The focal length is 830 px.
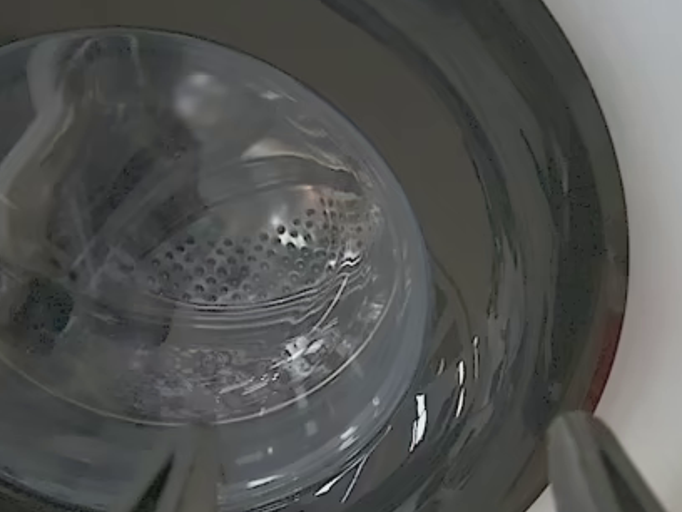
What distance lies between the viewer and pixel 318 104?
1.430 feet

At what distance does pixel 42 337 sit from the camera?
50.5 centimetres

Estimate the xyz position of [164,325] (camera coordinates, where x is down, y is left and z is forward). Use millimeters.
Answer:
(43, 108, 511)

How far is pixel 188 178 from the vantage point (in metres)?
0.471

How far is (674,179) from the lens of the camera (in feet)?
1.505

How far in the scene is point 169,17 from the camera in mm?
392

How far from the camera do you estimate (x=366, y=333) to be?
1.641 ft

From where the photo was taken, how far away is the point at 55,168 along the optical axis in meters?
0.455

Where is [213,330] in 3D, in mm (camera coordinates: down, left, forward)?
(47, 79, 514)

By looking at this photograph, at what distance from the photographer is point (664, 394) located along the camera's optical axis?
510 mm

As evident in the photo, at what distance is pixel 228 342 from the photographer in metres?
0.518

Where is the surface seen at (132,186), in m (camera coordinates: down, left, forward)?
(-0.037, 0.115, 0.471)
